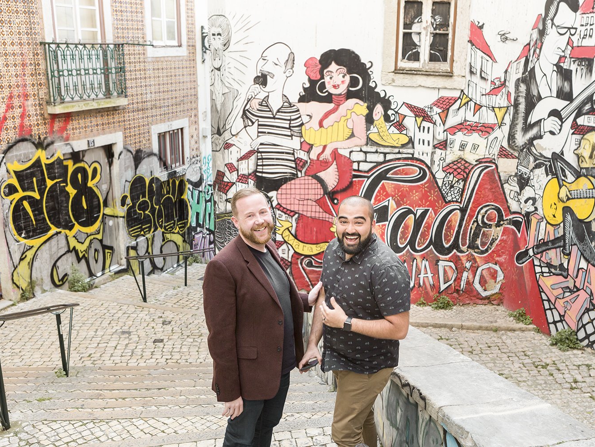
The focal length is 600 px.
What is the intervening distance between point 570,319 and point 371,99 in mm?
4163

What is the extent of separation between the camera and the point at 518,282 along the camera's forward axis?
9097 millimetres

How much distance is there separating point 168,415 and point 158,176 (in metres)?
10.2

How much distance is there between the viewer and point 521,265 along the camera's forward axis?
9.06m

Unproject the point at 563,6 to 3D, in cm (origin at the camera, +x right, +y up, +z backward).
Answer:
(352, 288, -792)

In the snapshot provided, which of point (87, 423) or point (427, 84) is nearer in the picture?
point (87, 423)

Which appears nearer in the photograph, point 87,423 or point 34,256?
point 87,423

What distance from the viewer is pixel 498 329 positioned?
28.8 feet

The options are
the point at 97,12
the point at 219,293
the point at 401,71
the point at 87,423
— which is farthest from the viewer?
the point at 97,12

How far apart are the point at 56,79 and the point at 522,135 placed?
7.73 m

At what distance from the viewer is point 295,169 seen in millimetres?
9415

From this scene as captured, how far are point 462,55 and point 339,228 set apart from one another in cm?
646

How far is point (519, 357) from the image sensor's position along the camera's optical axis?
25.6 feet

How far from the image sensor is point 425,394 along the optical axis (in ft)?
9.42

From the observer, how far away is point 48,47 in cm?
1019

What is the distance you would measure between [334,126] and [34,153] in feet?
16.8

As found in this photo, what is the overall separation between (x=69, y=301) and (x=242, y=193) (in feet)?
25.1

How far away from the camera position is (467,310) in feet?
30.9

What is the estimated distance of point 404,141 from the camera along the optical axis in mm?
9131

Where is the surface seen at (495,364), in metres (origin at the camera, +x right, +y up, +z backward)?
(2.53, -1.80, -7.64)

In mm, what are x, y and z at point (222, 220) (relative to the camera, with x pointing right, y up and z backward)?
(-1257, 49, -10139)

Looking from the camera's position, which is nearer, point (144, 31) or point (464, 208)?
point (464, 208)

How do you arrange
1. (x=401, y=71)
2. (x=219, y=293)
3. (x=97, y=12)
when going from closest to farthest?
(x=219, y=293) < (x=401, y=71) < (x=97, y=12)
